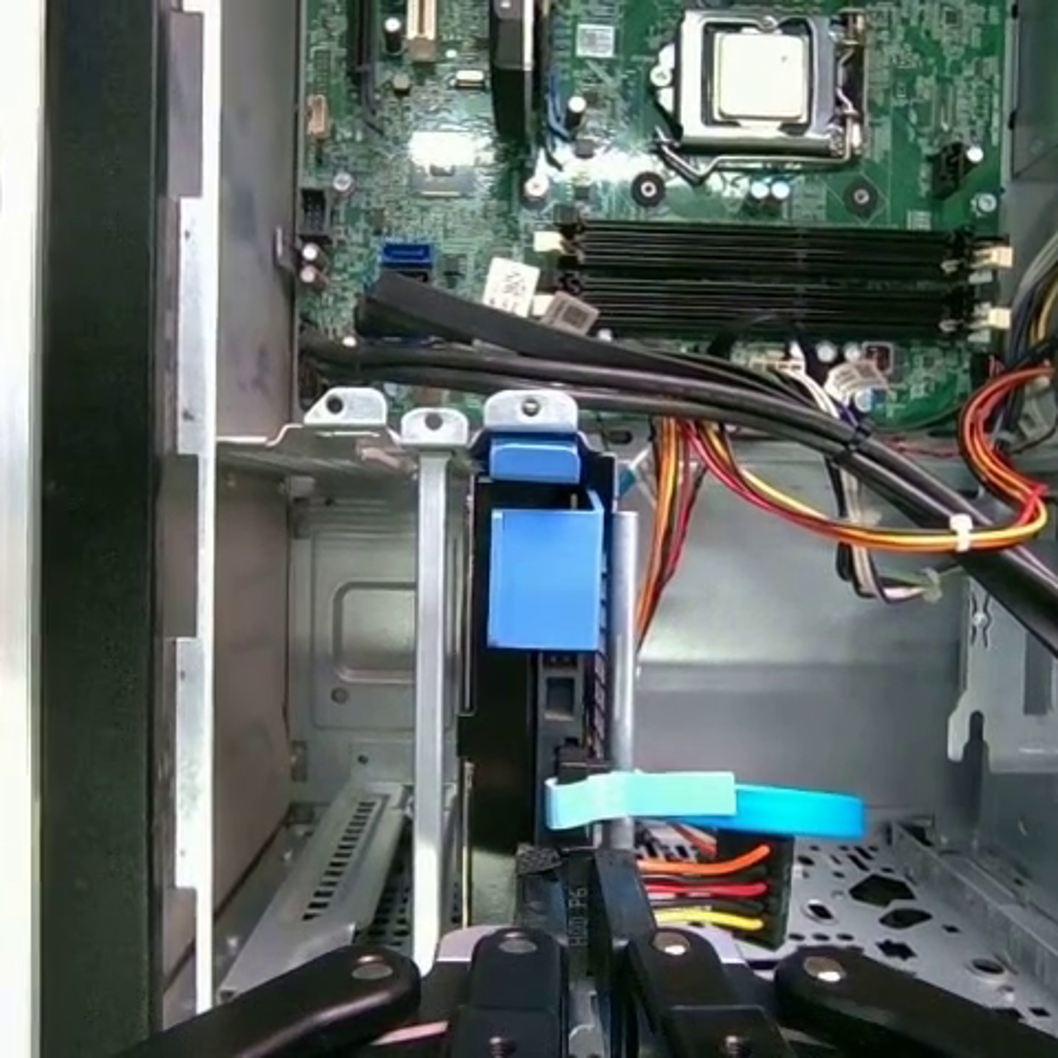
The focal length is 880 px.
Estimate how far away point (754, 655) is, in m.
0.321
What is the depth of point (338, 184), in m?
0.295
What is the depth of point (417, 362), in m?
0.240
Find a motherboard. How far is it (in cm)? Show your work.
Pixel: (693, 170)
Endpoints: (298, 191), (999, 215)
Apparent size = √((999 − 298)² + (215 − 191)²) = 701 px
Physical size ≈ 24.2 cm
Distance from the camera = focal length × physical size / apparent size = 880 × 24.2 / 701 = 30.4 cm
